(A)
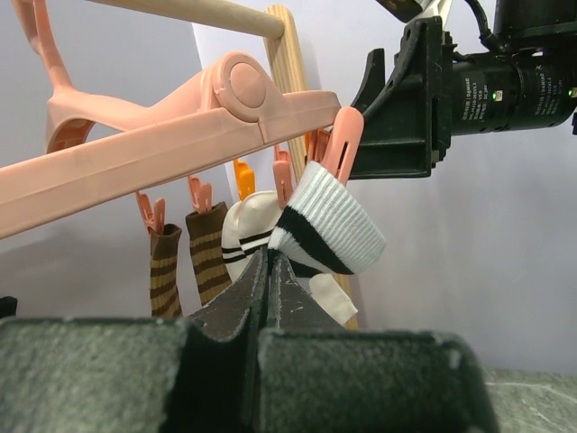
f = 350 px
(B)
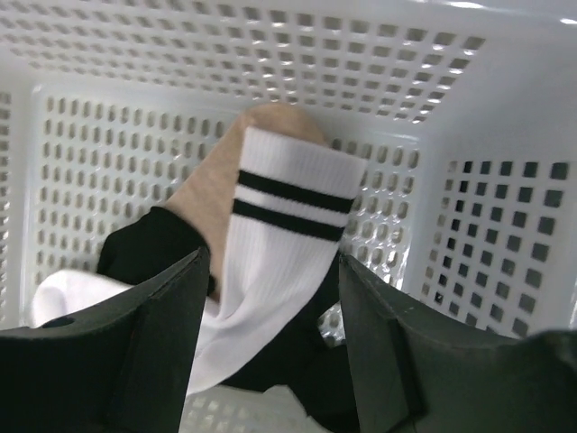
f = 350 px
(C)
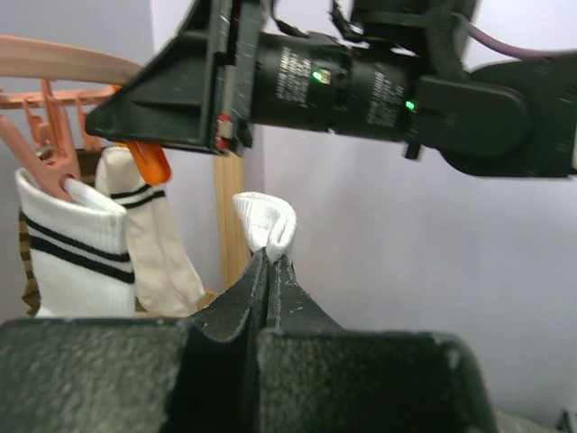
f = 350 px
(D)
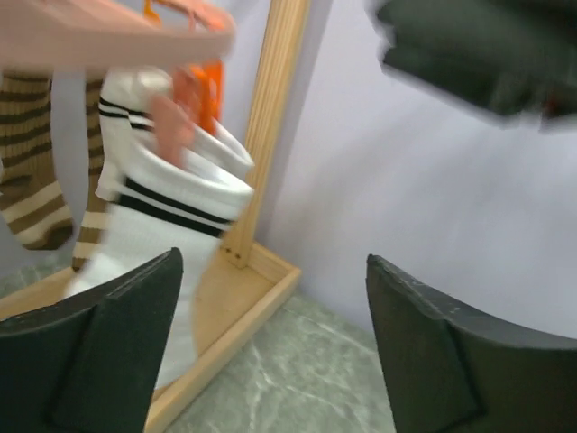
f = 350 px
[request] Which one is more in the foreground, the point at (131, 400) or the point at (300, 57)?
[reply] point at (131, 400)
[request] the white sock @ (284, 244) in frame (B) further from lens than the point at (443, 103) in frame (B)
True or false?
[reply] True.
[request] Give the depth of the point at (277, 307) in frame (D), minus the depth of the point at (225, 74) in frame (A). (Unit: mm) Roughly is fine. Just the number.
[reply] 461
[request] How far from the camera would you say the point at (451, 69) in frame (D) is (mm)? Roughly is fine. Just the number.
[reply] 196
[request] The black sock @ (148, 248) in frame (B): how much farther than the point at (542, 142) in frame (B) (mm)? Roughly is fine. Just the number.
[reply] 82
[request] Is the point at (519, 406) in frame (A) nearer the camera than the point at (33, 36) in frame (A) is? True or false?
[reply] False.
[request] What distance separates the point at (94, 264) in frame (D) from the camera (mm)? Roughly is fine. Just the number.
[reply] 238
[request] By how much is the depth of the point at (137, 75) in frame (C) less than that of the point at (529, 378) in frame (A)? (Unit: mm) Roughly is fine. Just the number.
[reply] 313
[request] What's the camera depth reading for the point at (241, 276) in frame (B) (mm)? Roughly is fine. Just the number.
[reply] 203
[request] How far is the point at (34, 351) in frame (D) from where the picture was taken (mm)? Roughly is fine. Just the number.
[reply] 64
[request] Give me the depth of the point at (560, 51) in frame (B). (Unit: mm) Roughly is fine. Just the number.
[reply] 115
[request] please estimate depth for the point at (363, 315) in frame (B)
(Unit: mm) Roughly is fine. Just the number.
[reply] 102
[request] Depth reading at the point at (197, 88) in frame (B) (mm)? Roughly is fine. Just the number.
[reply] 211
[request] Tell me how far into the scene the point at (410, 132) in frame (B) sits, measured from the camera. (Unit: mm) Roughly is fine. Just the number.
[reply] 209
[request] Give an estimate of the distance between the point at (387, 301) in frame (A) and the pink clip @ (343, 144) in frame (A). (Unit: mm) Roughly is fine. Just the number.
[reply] 515
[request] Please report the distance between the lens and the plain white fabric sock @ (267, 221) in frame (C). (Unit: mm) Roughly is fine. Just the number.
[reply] 157
